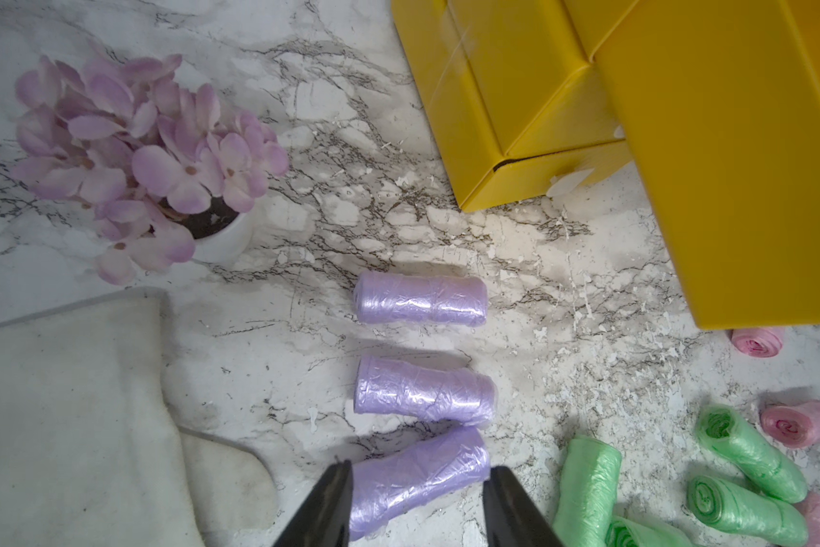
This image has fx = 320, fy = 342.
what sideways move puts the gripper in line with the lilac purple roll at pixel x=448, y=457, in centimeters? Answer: 2.3 centimeters right, roughly.
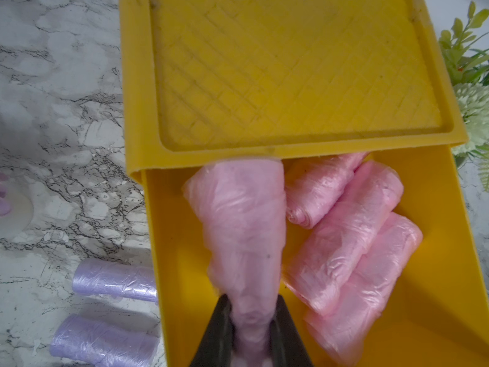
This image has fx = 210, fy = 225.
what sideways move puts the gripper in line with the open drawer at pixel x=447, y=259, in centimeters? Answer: 13.7 centimeters right, roughly.
